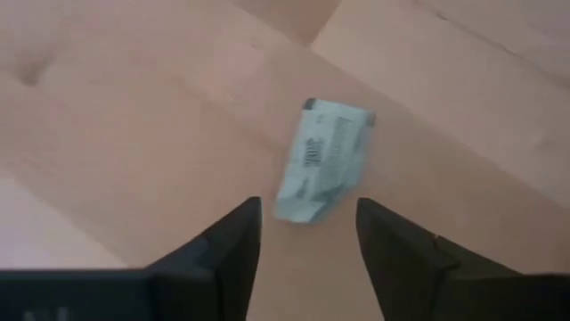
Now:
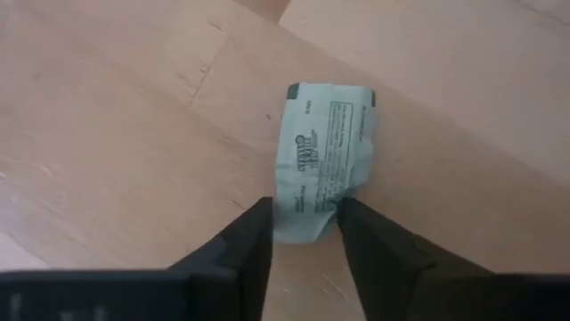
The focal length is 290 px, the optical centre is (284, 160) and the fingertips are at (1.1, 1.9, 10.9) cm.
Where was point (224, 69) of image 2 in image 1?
[260, 82]
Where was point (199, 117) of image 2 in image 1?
[238, 118]
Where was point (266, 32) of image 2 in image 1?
[298, 54]
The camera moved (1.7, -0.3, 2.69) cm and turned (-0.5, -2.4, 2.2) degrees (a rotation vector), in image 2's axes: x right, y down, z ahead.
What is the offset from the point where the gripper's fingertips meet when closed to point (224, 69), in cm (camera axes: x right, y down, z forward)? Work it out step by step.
Same point in image 1: (260, 82)
Lens distortion: small
Without the rotation = (260, 82) rotated by (0.5, 2.4, -2.2) degrees = (269, 80)
Parallax in x = 269 - 224 = 45 px
Pixels from centre = 269 - 284 = -15 px
Depth = (focal length × move right - pixels from centre × move ahead) / parallax = (290 × 1.7 - (-15) × 2.69) / 45 = (493 - (-40.35)) / 45 = 533.35 / 45 = 11.9 cm
Right of the camera = (x - centre x) × depth / focal length = (224 - 284) × 11.9 / 290 = -2.5 cm
Down from the camera = (y - centre y) × depth / focal length = (69 - 160) × 11.9 / 290 = -3.7 cm
From the fingertips = (right, down, depth) - fingertips = (-2.5, -3.7, 11.9) - (1.1, 1.9, 10.9) = (-3.6, -5.6, 1.0) cm
Between the fingers? no
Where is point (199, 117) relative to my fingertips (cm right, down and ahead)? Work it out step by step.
Same point in image 1: (238, 118)
Lens distortion: small
Without the rotation = (238, 118) rotated by (0.5, 2.4, -2.2) degrees = (249, 117)
Parallax in x = 249 - 199 = 50 px
Pixels from centre = 249 - 284 = -35 px
Depth = (focal length × move right - pixels from centre × move ahead) / parallax = (290 × 1.7 - (-35) × 2.69) / 50 = (493 - (-94.15)) / 50 = 587.15 / 50 = 11.7 cm
Right of the camera = (x - centre x) × depth / focal length = (199 - 284) × 11.7 / 290 = -3.4 cm
Down from the camera = (y - centre y) × depth / focal length = (117 - 160) × 11.7 / 290 = -1.7 cm
From the fingertips = (right, down, depth) - fingertips = (-3.4, -1.7, 11.7) - (1.1, 1.9, 10.9) = (-4.5, -3.6, 0.8) cm
Between the fingers? no
